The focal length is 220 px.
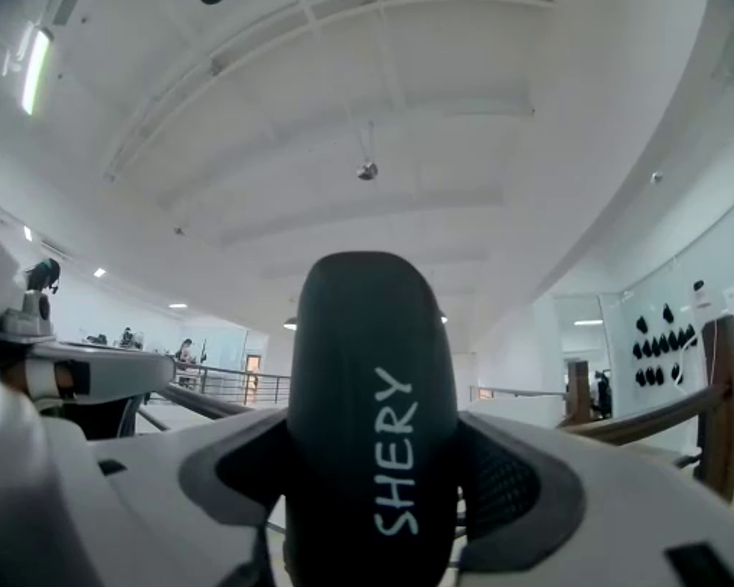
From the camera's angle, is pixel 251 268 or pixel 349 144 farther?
pixel 251 268

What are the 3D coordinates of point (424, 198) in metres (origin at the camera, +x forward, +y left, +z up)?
(3.215, -0.896, 1.508)

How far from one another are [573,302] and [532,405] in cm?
244.3

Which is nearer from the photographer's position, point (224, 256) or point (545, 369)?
point (545, 369)

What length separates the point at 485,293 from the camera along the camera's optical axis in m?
4.726

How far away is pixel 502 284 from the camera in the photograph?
11.519 ft

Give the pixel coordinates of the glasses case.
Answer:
[371,424]

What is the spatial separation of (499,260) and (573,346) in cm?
200.4

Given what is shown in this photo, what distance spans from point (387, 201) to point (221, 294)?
4.363 m

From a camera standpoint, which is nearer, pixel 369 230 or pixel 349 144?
pixel 349 144

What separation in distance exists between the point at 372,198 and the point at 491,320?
11.634 ft

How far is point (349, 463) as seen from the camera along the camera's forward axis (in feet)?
0.269

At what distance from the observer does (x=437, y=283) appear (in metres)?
5.551

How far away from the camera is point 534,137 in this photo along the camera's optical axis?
5.576 ft

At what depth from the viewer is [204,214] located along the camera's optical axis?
3563 mm

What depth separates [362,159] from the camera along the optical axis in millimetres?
2664

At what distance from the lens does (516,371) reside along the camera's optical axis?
3.260m

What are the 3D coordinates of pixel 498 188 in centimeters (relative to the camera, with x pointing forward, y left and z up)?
(279.0, -194.9, 160.8)
